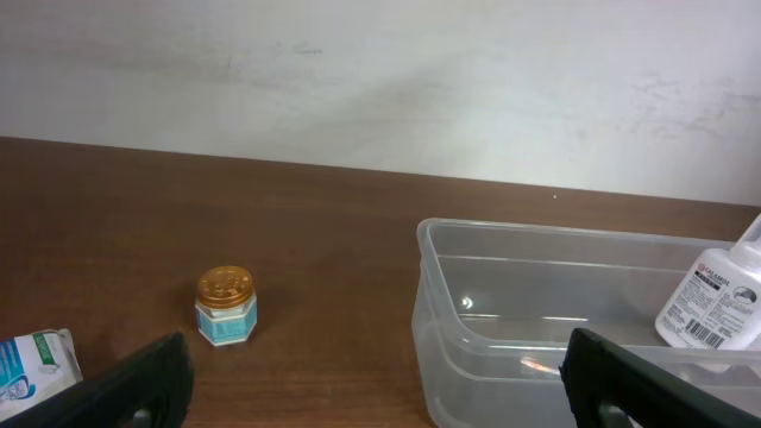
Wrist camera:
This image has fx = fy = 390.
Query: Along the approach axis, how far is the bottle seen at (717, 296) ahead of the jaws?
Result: Approx. 7.7 in
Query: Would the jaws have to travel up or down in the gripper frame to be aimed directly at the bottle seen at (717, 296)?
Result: Down
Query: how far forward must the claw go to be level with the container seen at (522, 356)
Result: Approx. 3.5 in
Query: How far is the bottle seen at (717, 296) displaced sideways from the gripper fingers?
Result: Right: 11.4 in
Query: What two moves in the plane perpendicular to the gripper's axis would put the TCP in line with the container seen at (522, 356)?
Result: Right: 3.2 in, down: 3.7 in
